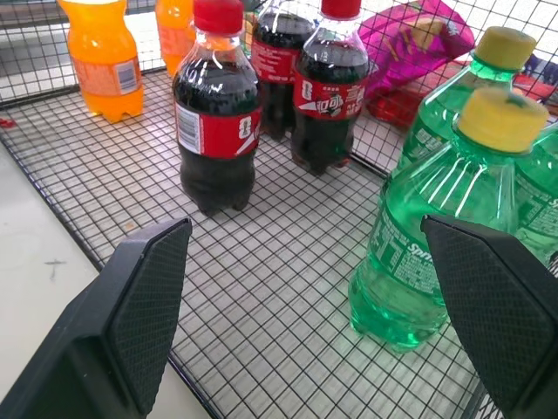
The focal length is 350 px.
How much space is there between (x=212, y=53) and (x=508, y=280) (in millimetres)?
208

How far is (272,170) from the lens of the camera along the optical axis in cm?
35.0

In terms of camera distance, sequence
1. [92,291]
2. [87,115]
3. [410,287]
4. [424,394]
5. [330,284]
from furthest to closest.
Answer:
[87,115], [330,284], [424,394], [410,287], [92,291]

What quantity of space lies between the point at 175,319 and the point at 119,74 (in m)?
0.32

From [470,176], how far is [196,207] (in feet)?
0.72

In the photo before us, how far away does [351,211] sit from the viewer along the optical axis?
32.1cm

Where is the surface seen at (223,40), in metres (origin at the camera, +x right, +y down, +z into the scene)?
(-0.033, -0.107, 0.217)

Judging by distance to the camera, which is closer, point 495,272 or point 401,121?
point 495,272

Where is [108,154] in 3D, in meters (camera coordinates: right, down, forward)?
(-0.166, -0.055, 0.341)

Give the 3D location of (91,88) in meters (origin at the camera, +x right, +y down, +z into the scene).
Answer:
(-0.182, -0.119, 0.335)

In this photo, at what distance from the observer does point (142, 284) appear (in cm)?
6.7

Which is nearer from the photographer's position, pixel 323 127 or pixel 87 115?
pixel 323 127

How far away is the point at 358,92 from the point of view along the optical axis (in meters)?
0.29

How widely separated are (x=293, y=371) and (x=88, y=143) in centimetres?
29.5

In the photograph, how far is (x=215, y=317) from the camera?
0.23 metres

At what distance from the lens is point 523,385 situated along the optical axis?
0.210 feet

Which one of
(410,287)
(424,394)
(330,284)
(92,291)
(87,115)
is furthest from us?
(87,115)

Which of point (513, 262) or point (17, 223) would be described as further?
point (17, 223)

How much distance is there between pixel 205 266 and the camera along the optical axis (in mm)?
258

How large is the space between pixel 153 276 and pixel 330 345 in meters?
0.18

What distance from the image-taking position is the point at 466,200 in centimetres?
14.3

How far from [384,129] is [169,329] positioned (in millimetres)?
392

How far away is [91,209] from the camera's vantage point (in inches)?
11.18
